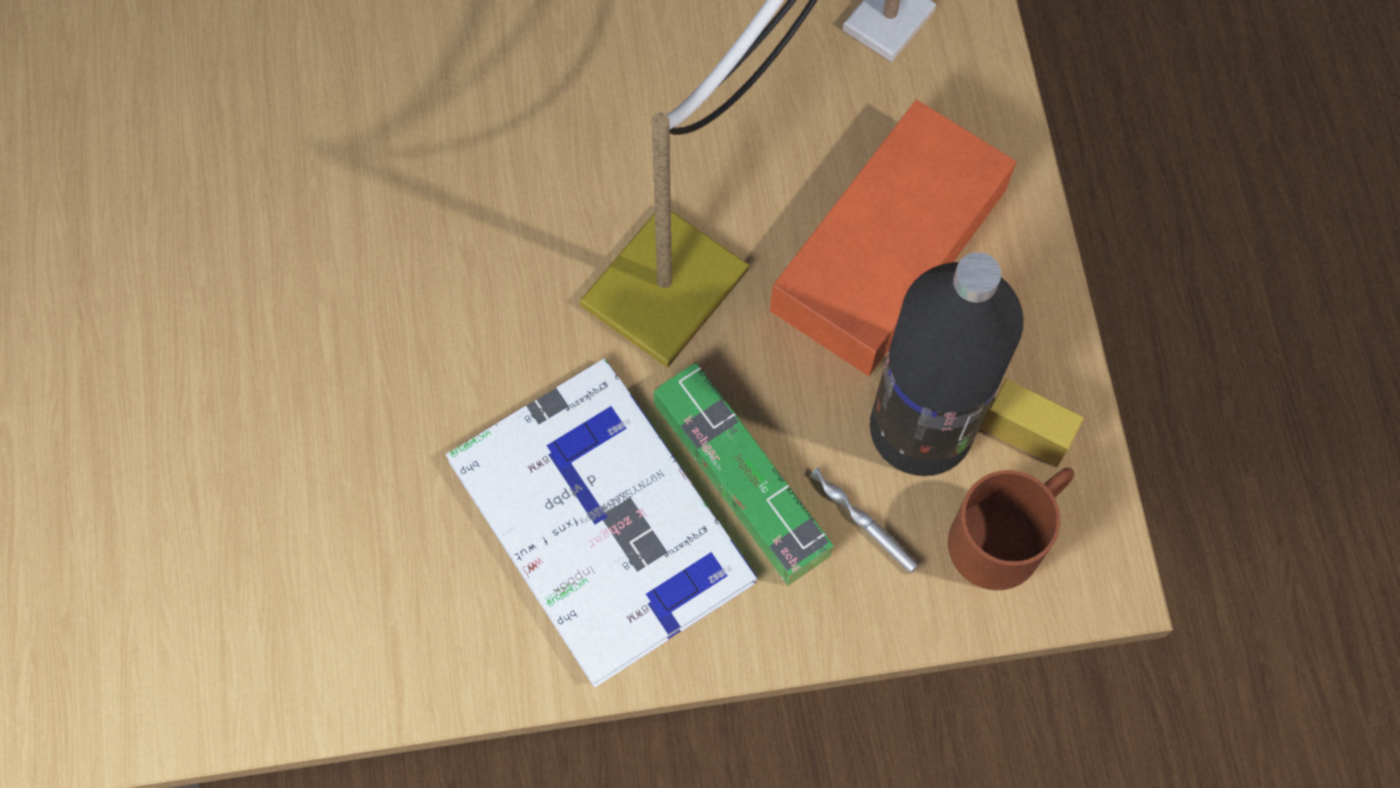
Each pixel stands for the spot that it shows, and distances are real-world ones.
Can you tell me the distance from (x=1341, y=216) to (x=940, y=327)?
4.507 feet

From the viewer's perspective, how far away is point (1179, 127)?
8.122ft

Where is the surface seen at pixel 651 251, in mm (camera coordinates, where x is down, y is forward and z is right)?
(-122, 1550, -41)

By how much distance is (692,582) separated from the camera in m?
1.446

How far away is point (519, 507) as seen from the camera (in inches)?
57.75

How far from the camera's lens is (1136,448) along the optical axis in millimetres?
2313

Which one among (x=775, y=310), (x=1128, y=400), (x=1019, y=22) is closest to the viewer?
(x=775, y=310)

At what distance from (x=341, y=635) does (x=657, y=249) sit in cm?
40.0

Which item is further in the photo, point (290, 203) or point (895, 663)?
point (290, 203)

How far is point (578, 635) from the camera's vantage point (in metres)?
1.431

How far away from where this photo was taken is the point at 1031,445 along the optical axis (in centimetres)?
148.7

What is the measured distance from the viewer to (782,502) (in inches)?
57.13

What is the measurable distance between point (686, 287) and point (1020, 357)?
0.289 meters

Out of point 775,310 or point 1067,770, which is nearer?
point 775,310

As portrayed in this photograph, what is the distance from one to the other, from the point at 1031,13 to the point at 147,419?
1489mm

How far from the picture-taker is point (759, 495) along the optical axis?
1453 mm

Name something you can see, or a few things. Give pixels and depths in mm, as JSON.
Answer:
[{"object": "bottle", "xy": [945, 364], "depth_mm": 1275}, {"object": "box", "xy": [742, 473], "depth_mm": 1459}]

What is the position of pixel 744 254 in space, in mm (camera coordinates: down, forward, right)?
(-121, 1566, 38)
